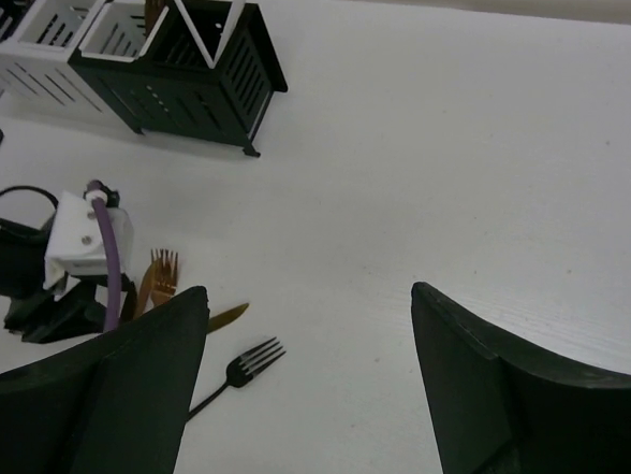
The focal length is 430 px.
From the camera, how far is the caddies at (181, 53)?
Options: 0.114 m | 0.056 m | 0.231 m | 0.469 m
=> 0.469 m
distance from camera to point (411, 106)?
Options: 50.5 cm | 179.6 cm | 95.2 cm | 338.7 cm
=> 50.5 cm
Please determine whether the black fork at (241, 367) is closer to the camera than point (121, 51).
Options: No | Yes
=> Yes
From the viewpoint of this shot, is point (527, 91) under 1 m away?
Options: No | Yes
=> Yes
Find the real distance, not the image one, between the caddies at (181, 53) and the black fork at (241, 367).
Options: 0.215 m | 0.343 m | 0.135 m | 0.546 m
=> 0.343 m
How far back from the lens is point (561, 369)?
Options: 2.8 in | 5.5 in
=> 2.8 in
